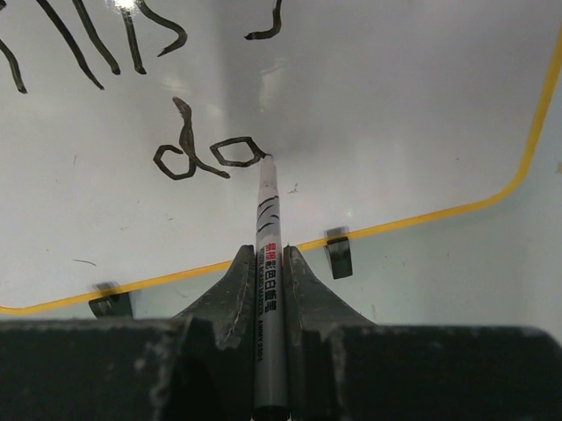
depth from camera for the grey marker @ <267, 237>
Roughly 13.5 cm.

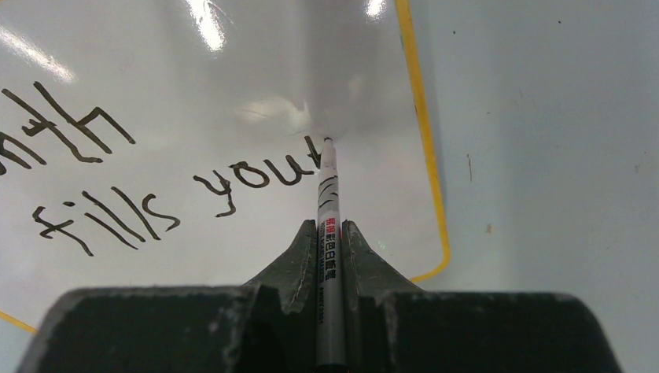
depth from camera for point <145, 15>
Roughly 14.4 cm.

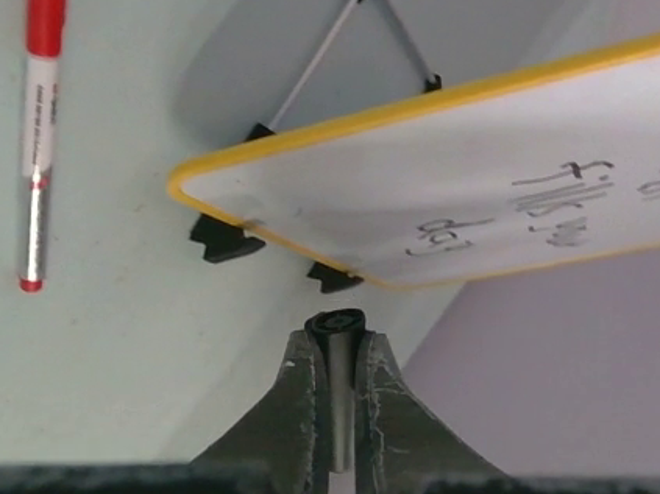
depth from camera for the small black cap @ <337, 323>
Roughly 13.8 cm.

